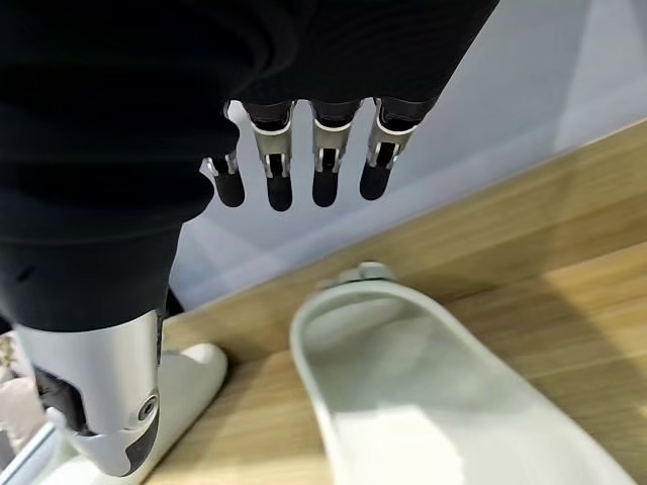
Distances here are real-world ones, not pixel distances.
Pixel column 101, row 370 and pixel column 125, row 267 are 0.029 m apart.
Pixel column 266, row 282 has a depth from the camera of 0.330 m.
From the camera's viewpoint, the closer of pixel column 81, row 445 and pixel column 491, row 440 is pixel column 81, row 445.
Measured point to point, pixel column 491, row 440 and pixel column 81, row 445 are 0.150 m apart.
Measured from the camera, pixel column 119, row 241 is 0.062 m away.
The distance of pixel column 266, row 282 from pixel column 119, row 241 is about 0.270 m.
